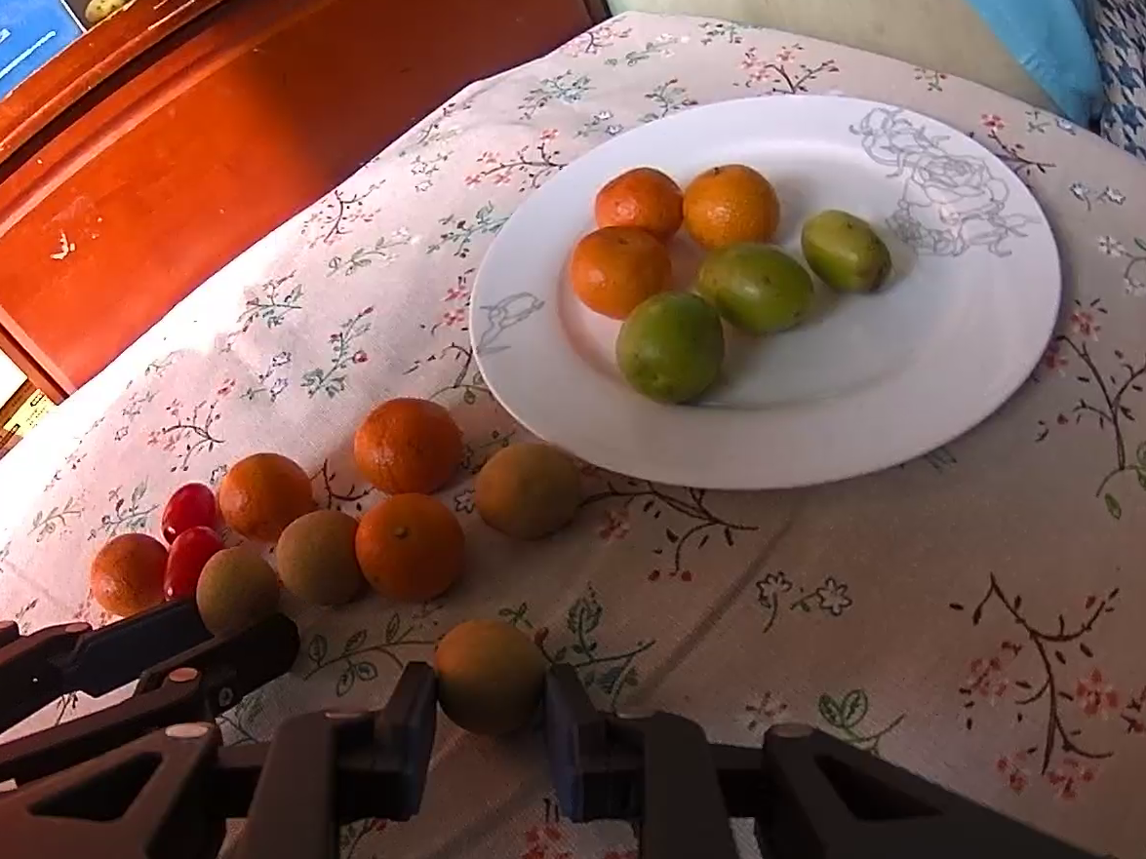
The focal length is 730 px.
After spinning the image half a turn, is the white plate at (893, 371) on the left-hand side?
yes
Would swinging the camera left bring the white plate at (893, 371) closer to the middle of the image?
no
